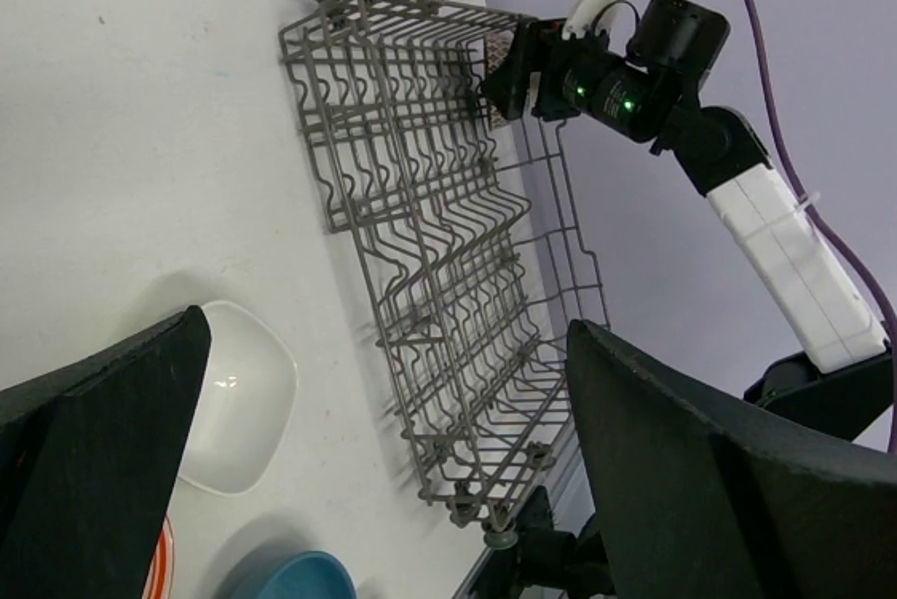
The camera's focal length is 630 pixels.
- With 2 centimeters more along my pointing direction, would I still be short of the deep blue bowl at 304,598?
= nope
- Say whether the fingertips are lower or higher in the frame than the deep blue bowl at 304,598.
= higher
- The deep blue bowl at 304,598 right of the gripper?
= nope
